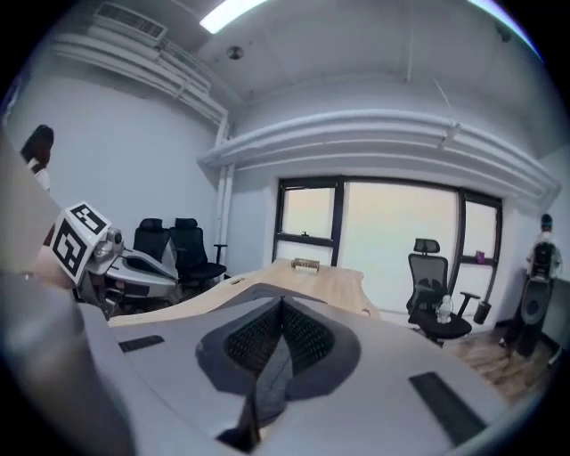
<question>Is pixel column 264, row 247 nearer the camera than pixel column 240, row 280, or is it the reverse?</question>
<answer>pixel column 240, row 280</answer>
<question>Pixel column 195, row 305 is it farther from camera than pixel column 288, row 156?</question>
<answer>No</answer>
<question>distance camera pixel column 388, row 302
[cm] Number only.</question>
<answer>132</answer>
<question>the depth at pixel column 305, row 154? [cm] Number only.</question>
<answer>152</answer>
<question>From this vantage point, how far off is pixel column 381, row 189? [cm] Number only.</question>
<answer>140</answer>
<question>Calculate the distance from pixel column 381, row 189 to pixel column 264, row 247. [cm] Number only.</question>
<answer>169</answer>
